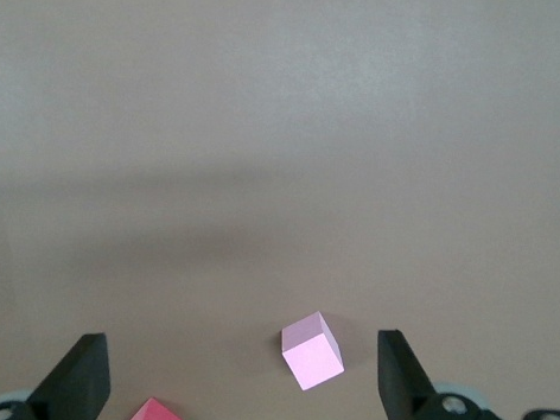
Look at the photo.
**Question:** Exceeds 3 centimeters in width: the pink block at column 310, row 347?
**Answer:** yes

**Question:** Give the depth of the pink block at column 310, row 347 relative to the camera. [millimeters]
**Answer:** I'd say 579 millimeters.

